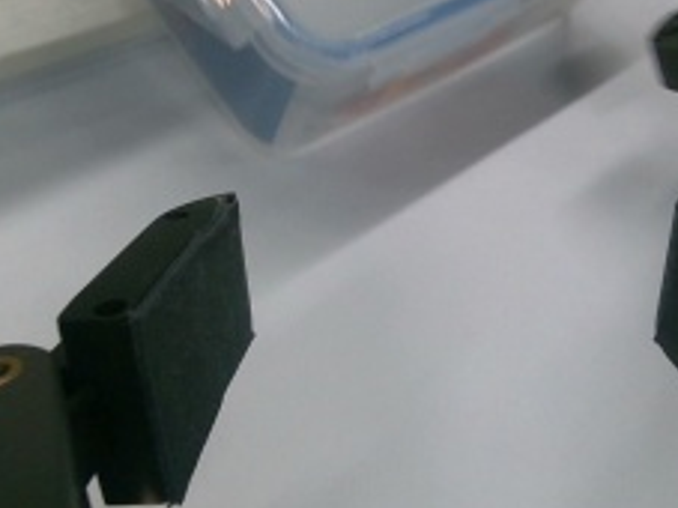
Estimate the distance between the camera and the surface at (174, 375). 3.3 in
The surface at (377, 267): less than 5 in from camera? nope
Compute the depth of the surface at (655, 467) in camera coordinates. 7.3 in
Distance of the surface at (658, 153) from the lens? 10.2 in
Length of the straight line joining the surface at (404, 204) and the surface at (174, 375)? 6.0 in
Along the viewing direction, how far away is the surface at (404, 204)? 8.9 in
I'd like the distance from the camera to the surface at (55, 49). 8.8 in
